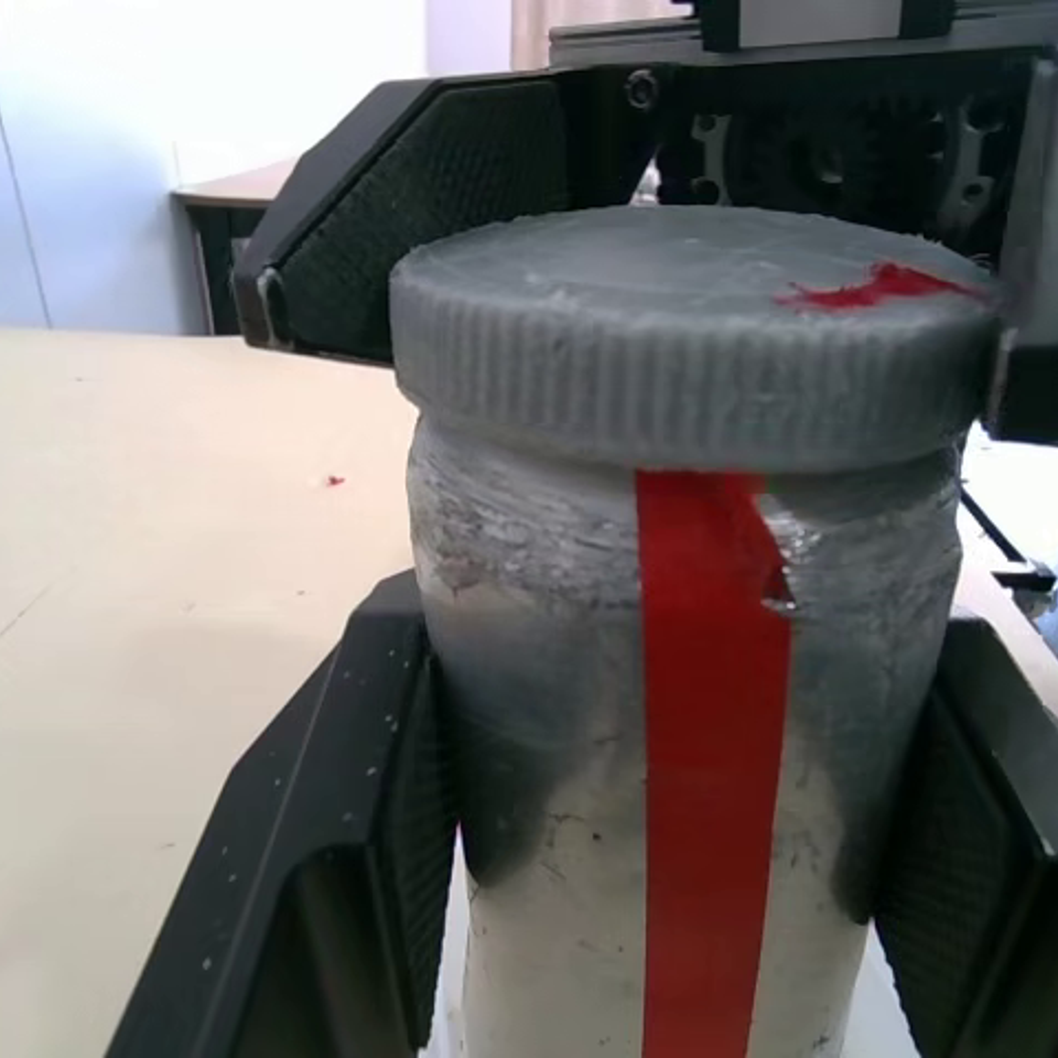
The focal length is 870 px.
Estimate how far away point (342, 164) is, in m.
0.072
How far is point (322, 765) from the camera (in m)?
0.064
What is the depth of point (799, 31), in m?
0.100
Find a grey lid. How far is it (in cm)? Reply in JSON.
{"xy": [624, 336], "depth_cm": 5.4}
